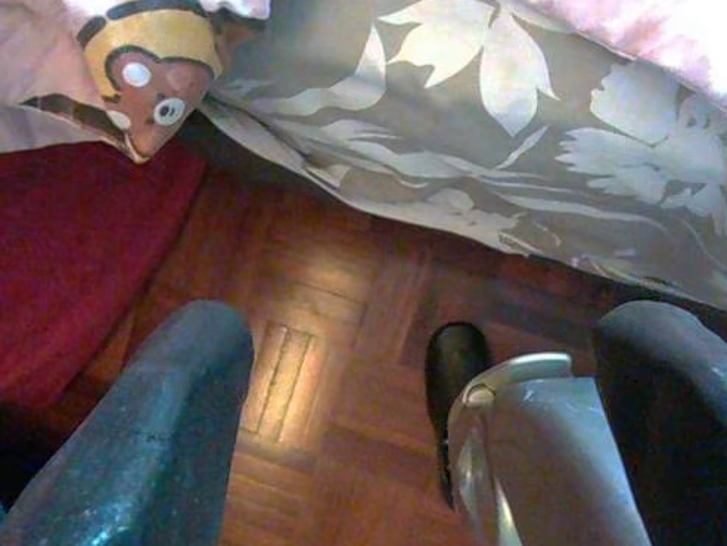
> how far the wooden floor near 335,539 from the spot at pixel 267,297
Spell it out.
two hundred seventy-six millimetres
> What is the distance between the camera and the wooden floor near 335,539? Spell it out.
six hundred forty-four millimetres
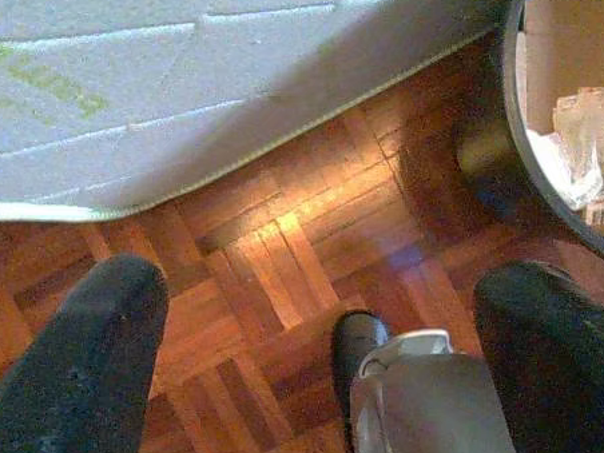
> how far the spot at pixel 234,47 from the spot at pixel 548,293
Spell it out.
two hundred sixty-six millimetres
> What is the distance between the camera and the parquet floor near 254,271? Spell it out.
six hundred thirty-six millimetres
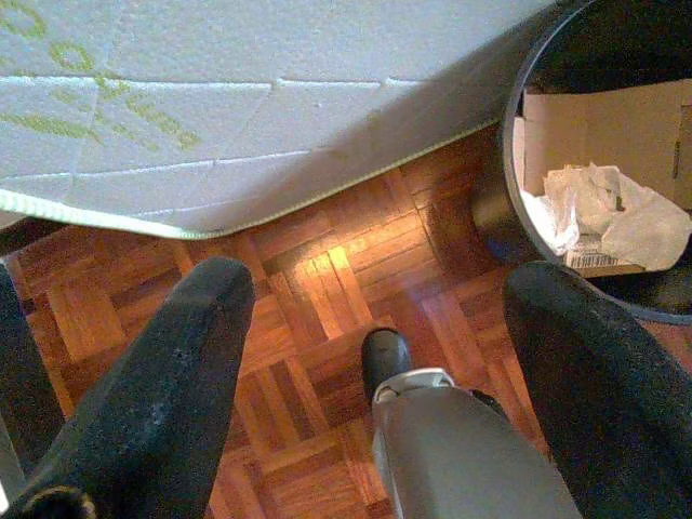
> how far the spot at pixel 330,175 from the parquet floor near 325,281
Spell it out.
one hundred sixty-one millimetres
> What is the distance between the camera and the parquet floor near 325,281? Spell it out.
six hundred forty-one millimetres
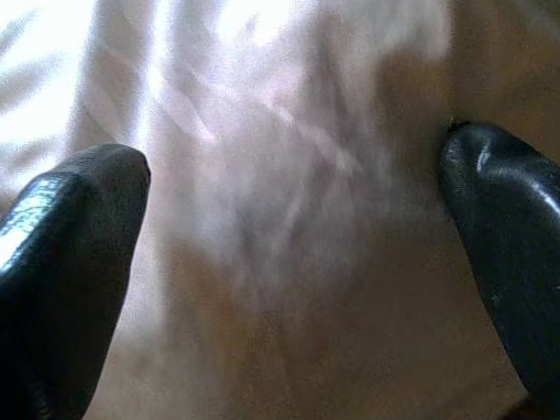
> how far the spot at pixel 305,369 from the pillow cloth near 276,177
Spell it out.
forty-eight millimetres
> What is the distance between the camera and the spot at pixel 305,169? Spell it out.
one hundred four millimetres
